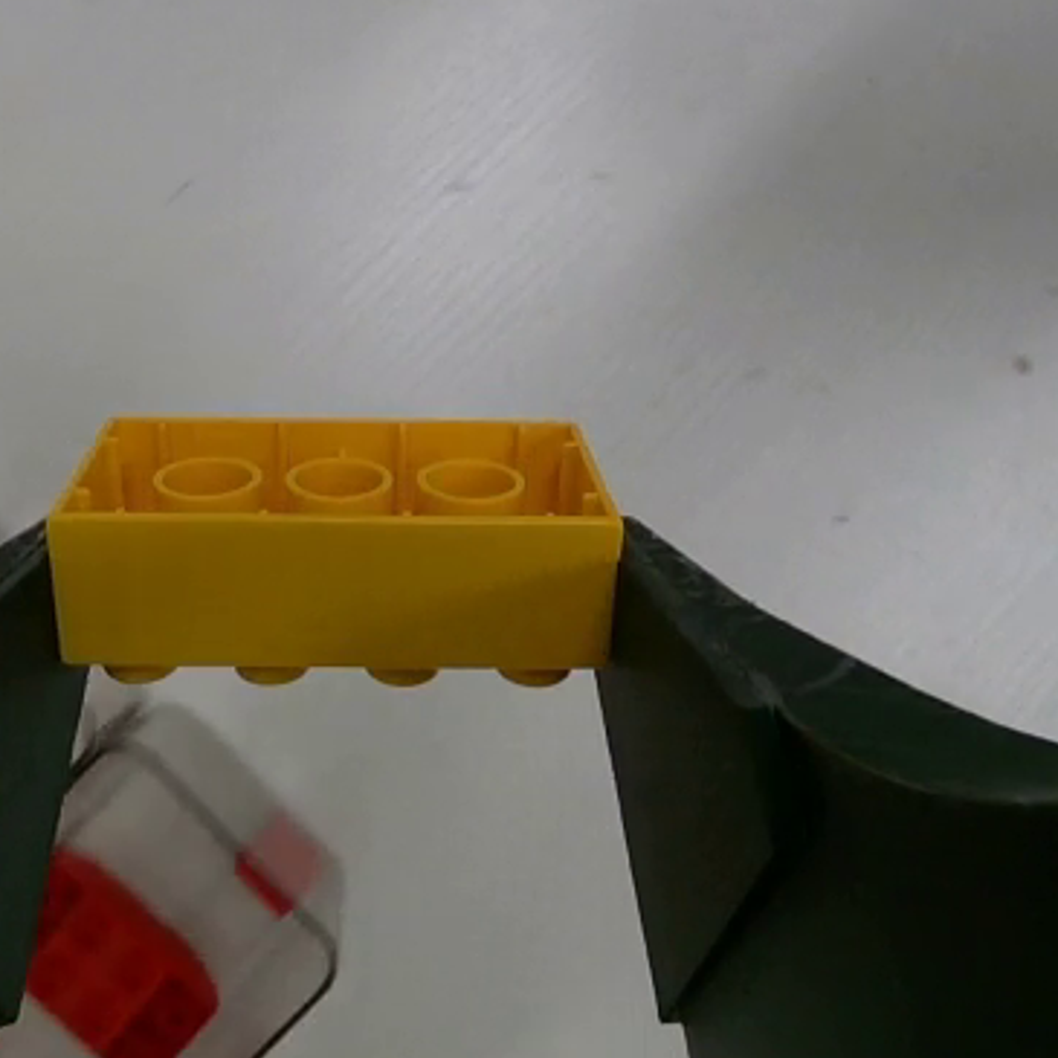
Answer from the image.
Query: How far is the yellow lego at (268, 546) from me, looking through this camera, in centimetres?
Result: 12.6 cm.
